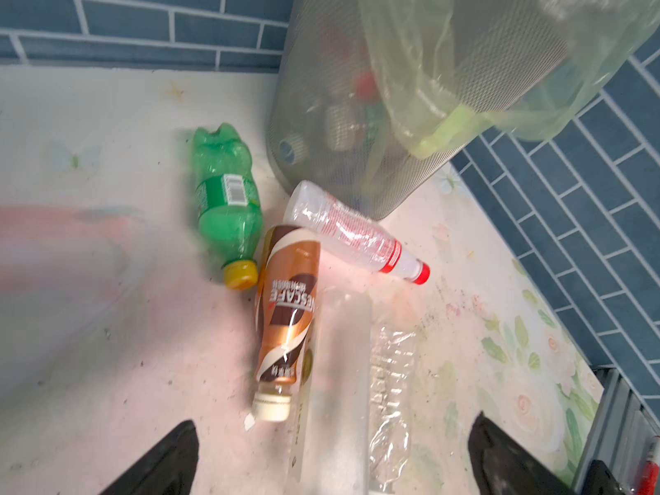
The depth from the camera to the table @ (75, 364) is 21.2 cm.
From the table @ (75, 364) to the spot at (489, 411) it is 45.1 cm.
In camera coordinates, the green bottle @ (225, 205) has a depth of 25.9 cm.
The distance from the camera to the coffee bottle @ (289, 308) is 24.4 cm.
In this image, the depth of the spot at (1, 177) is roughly 25.2 cm.
